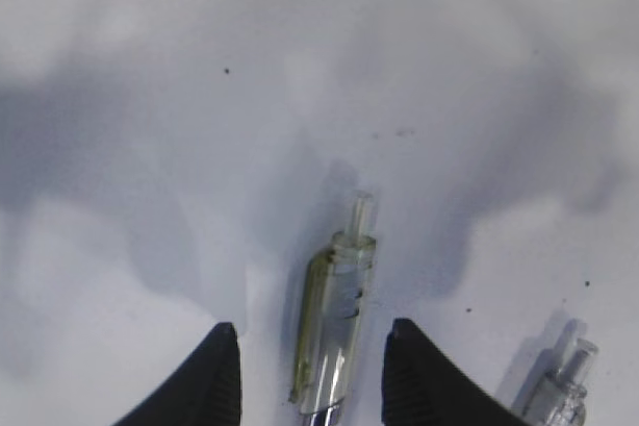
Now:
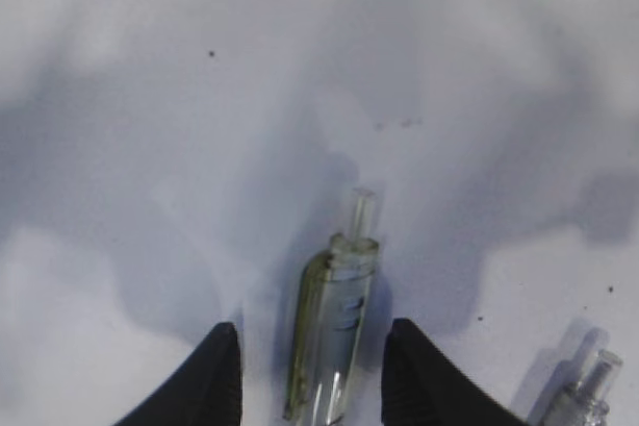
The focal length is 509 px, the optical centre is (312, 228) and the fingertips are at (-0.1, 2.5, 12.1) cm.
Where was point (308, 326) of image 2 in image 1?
[312, 316]
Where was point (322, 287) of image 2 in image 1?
[325, 281]
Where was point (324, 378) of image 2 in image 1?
[326, 363]
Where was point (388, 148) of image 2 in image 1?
[384, 155]
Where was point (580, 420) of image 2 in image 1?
[560, 403]
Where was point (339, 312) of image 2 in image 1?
[341, 303]
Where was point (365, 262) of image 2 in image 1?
[364, 257]
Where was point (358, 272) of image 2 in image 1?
[357, 266]
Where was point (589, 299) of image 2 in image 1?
[568, 293]
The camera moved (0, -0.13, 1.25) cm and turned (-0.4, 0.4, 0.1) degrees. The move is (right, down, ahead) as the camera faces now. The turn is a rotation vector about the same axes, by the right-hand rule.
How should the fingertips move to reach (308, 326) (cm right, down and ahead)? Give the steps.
In image 1: (312, 316)
Lens distortion: small
With the camera's turn undone = (312, 316) rotated by (0.4, -0.4, -0.1) degrees = (309, 312)
Disparity in y = 312 - 326 = -14 px
Pixels from centre = 312 - 228 = 84 px
Depth = (focal length × move down - pixels from centre × move ahead) / disparity = (509 × (-0.13) - 84 × 1.25) / (-14) = (-66.17 - 105) / (-14) = -171.17 / (-14) = 12.2 cm
Right of the camera = (x - centre x) × depth / focal length = (308 - 312) × 12.2 / 509 = -0.1 cm
Down from the camera = (y - centre y) × depth / focal length = (326 - 228) × 12.2 / 509 = 2.3 cm
From the fingertips = (right, down, depth) - fingertips = (-0.1, 2.3, 12.2) - (-0.1, 2.5, 12.1) = (0.0, -0.2, 0.1) cm
If I closed now, would that point be between the fingertips? yes
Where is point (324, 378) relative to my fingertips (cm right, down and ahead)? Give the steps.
In image 1: (326, 363)
Lens distortion: small
With the camera's turn undone = (326, 363) rotated by (0.4, -0.4, -0.1) degrees = (323, 359)
Disparity in y = 359 - 378 = -19 px
Pixels from centre = 359 - 228 = 131 px
Depth = (focal length × move down - pixels from centre × move ahead) / disparity = (509 × (-0.13) - 131 × 1.25) / (-19) = (-66.17 - 163.75) / (-19) = -229.92 / (-19) = 12.1 cm
Right of the camera = (x - centre x) × depth / focal length = (324 - 312) × 12.1 / 509 = 0.3 cm
Down from the camera = (y - centre y) × depth / focal length = (378 - 228) × 12.1 / 509 = 3.6 cm
From the fingertips = (right, down, depth) - fingertips = (0.3, 3.6, 12.1) - (-0.1, 2.5, 12.1) = (0.4, 1.1, 0.0) cm
If I closed now, would that point be between the fingertips? yes
